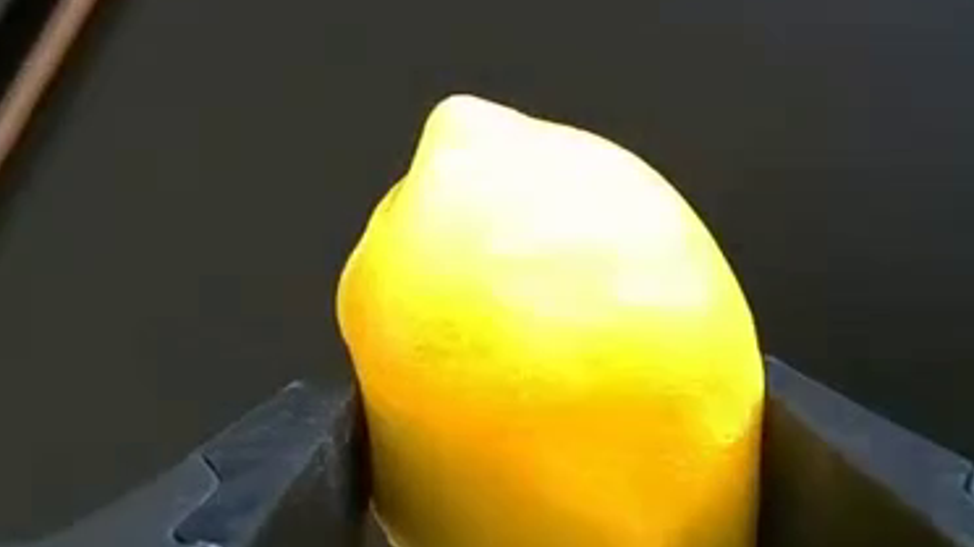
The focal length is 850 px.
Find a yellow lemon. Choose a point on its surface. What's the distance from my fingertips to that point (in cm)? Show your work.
Where the fingertips would meet: at (537, 400), depth ≈ 11.0 cm
Yellow lemon: at (545, 323), depth ≈ 8.6 cm
Ahead = object depth - fingertip depth = 8.6 - 11.0 = -2.4 cm
Right of the fingertips ≈ -0.1 cm
Down from the fingertips ≈ -1.2 cm
Distance = √(ahead² + right² + down²) = √((-2.4)² + (-0.1)² + (-1.2)²) = 2.7 cm
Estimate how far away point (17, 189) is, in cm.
27.3
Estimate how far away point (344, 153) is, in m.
0.240
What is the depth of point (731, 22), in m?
0.213
